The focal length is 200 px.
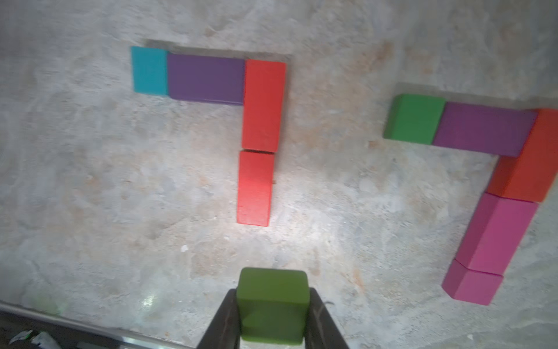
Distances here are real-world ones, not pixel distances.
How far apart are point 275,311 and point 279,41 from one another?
17.0 cm

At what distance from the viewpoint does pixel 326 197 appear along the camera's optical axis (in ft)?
0.589

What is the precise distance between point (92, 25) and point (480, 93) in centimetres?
31.4

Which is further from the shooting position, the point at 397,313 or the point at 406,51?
the point at 397,313

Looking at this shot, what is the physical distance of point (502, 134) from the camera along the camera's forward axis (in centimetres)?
13.9

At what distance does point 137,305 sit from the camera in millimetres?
235

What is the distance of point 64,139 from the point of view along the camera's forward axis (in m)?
0.192

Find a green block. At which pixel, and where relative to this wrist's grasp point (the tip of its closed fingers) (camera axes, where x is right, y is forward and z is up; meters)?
(273, 304), offset (0.000, -0.016, 0.005)

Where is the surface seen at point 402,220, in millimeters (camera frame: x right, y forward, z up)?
(118, 176, -32)

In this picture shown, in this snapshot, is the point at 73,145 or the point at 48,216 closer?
the point at 73,145

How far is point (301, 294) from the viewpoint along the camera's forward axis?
0.080m

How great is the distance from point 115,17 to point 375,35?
208mm

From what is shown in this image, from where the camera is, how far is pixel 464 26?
0.458 feet

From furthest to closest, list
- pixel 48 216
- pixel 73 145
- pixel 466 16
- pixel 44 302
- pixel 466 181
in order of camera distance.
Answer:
pixel 44 302 > pixel 48 216 > pixel 73 145 > pixel 466 181 > pixel 466 16

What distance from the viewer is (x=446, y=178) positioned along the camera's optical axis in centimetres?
16.3

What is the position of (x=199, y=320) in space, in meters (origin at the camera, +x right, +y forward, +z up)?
(-0.084, 0.230, -0.151)

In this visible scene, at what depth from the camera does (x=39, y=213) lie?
0.216 metres

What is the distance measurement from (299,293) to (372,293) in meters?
0.159
